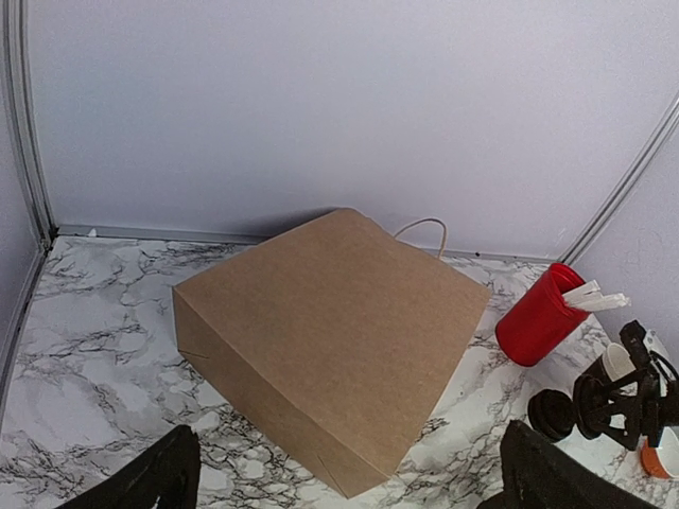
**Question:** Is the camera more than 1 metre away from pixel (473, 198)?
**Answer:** No.

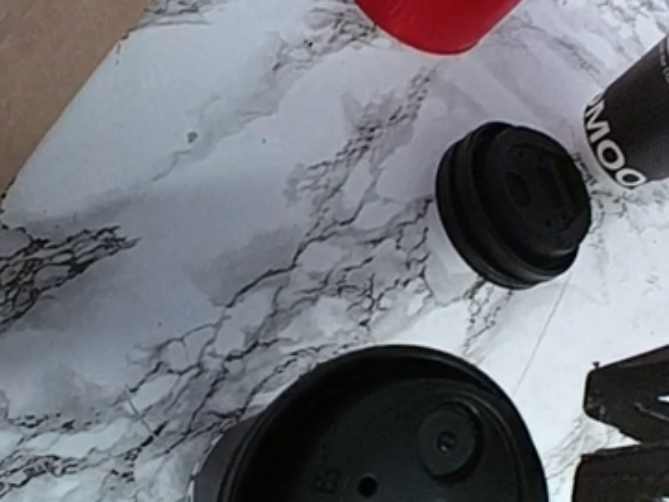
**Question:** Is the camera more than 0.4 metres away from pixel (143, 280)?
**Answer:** No.

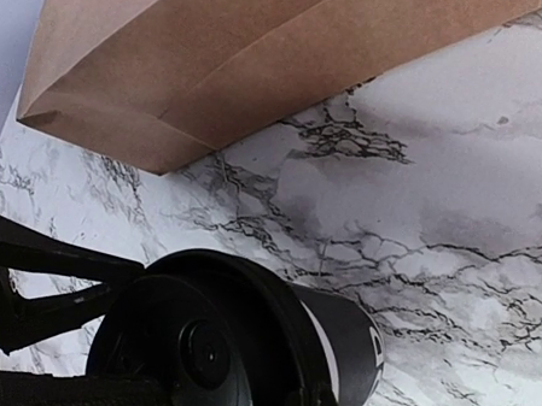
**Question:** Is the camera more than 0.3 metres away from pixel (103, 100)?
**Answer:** No.

